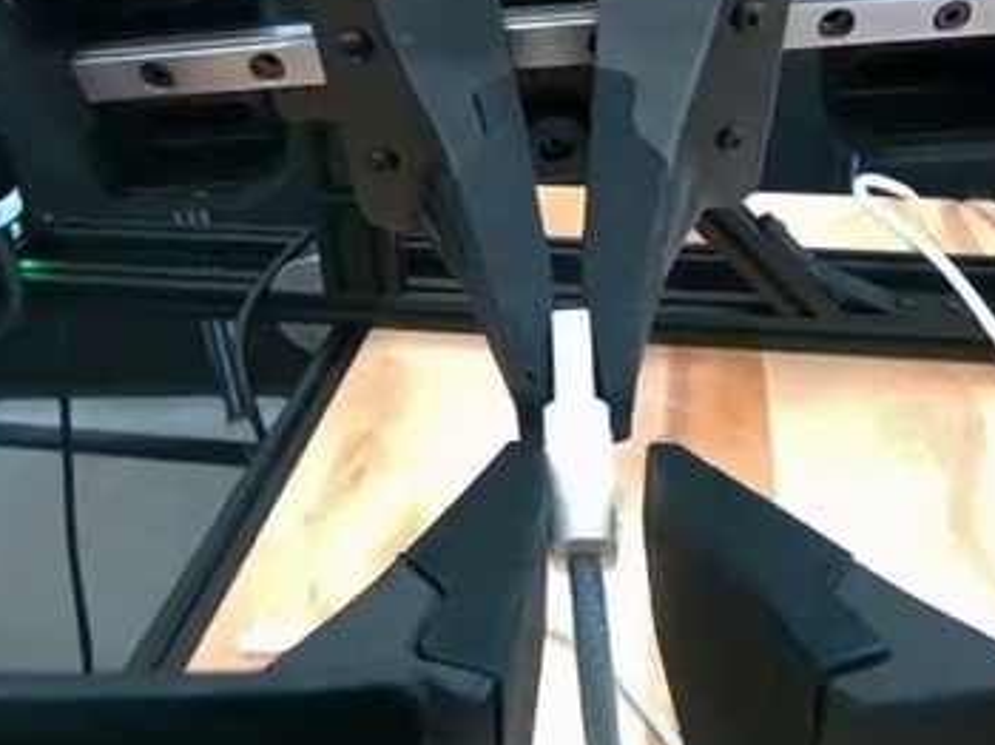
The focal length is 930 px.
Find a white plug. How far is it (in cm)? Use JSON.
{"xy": [578, 430], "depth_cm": 11.3}
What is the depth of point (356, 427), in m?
0.415
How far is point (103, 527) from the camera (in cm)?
153.9
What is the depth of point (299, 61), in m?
0.167
